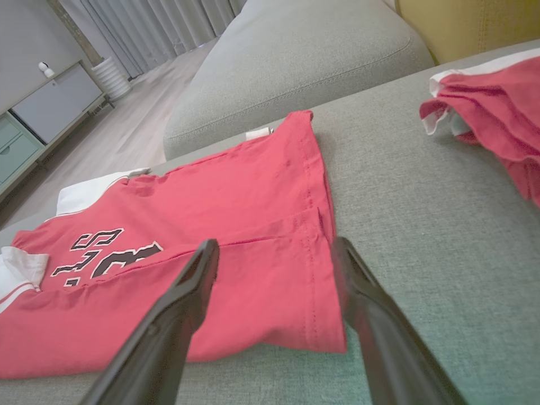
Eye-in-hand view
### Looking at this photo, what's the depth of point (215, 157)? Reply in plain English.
The camera is separated from point (215, 157) by 12 inches.

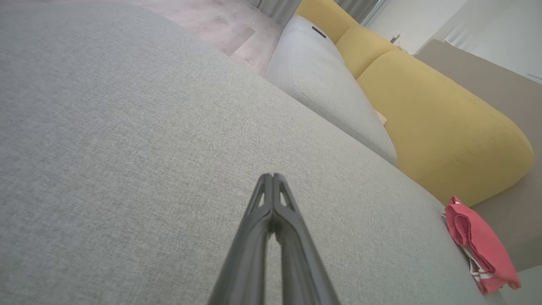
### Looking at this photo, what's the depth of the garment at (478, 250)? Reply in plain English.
The camera is separated from the garment at (478, 250) by 16 inches.

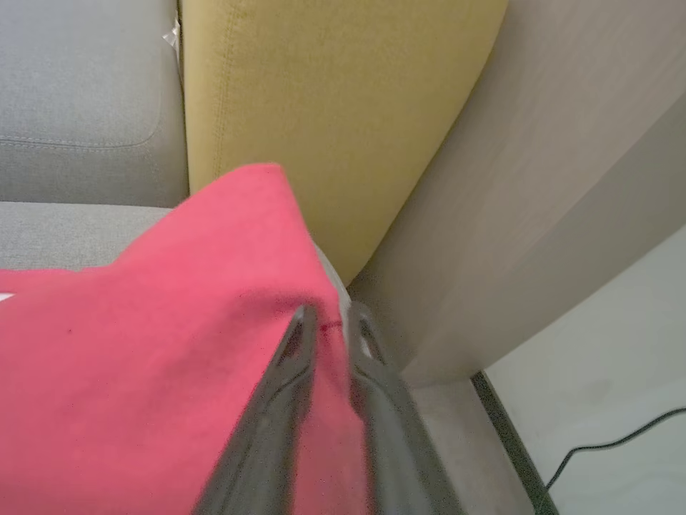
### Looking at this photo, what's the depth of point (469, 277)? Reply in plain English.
The camera is separated from point (469, 277) by 18 inches.

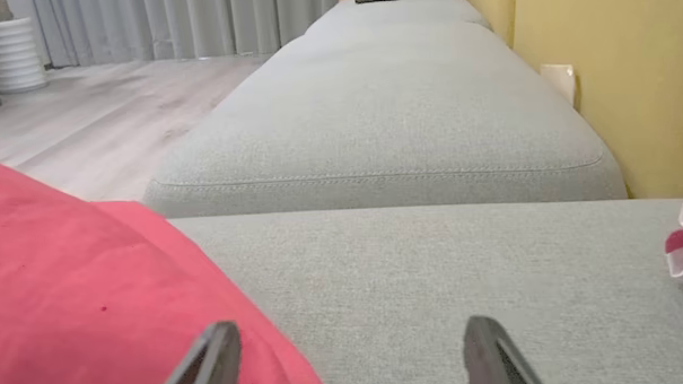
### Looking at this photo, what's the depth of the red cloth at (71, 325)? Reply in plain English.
The camera is separated from the red cloth at (71, 325) by 5 inches.

